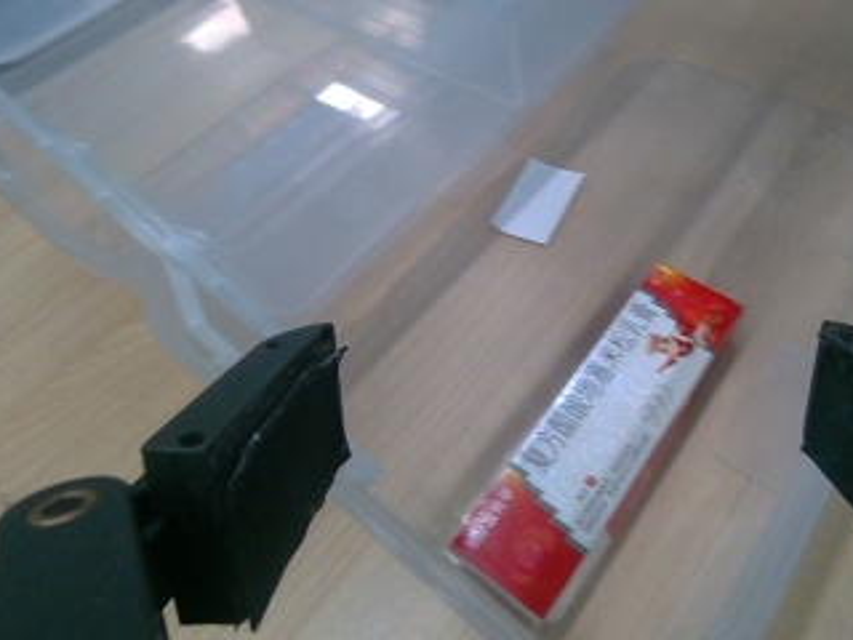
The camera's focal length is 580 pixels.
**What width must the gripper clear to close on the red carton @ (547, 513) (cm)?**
4.0cm

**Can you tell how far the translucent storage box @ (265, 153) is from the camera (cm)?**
34.5cm

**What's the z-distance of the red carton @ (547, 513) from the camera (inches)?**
7.5in

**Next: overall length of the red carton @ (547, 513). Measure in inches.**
5.3in

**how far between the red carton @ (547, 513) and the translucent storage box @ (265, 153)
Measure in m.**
0.276m

